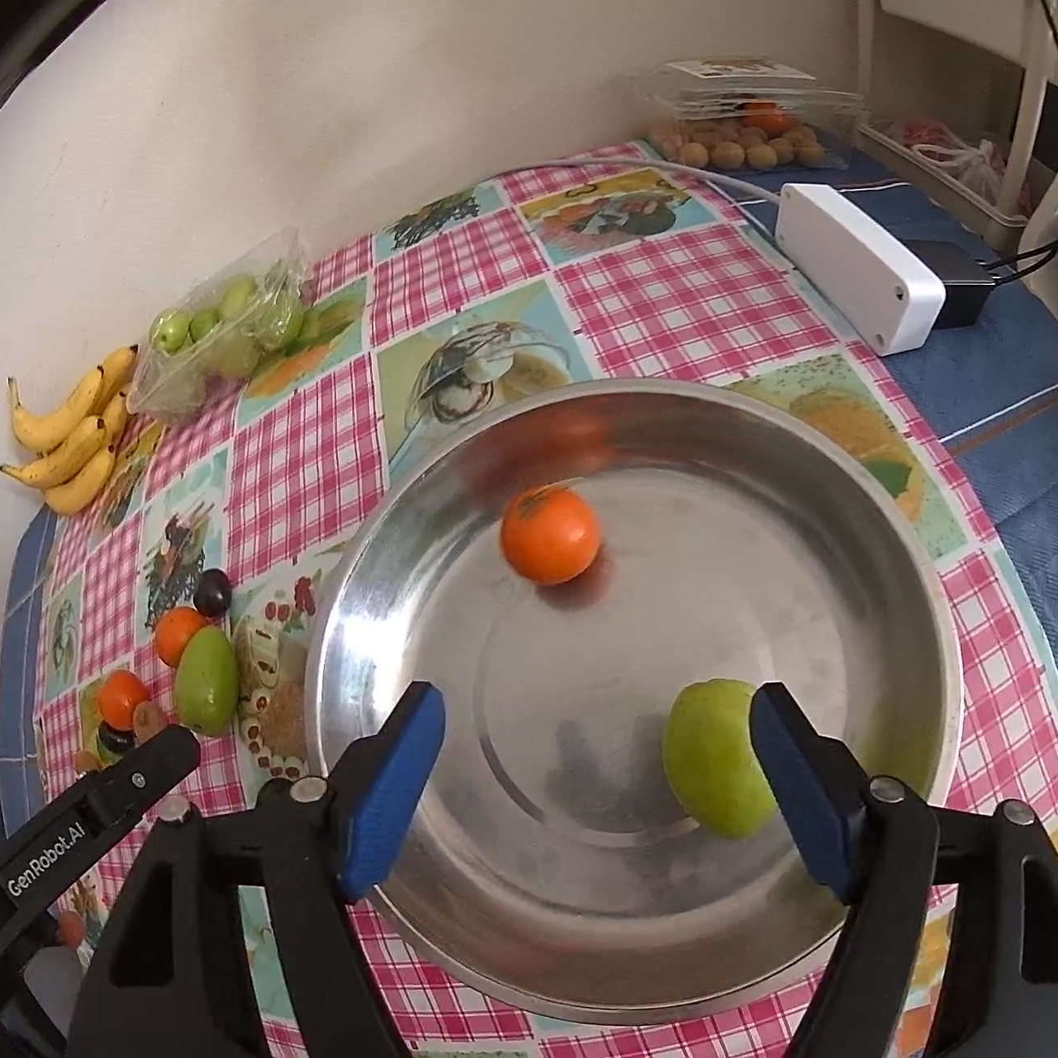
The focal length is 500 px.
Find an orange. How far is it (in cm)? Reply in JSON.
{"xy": [548, 526], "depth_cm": 16.9}
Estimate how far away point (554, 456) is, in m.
0.202
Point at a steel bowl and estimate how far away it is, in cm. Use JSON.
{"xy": [553, 872], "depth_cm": 15.4}
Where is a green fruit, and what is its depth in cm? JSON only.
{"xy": [710, 766], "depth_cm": 13.3}
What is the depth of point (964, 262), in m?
0.183
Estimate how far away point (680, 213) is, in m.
0.268
